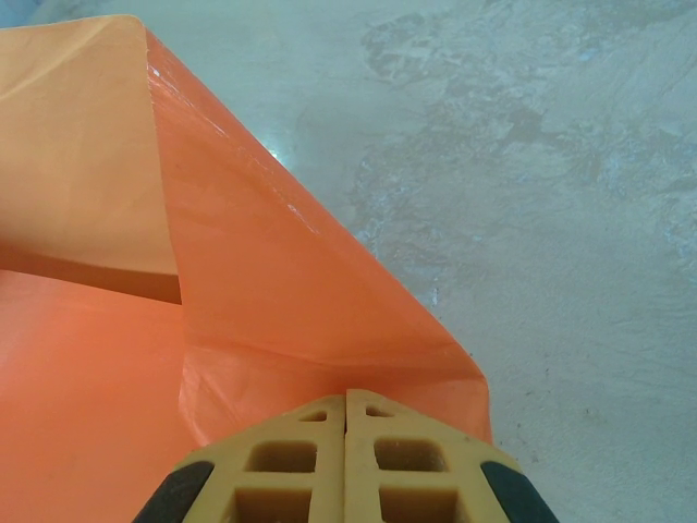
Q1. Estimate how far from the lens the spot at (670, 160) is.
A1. About 26.0cm from the camera.

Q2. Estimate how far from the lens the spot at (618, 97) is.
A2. About 28.7cm from the camera.

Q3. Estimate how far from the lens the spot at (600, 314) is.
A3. About 23.1cm from the camera.

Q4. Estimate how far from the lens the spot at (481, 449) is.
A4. About 6.8cm from the camera.

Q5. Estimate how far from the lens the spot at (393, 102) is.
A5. About 33.1cm from the camera.

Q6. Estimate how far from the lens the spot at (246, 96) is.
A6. About 37.2cm from the camera.

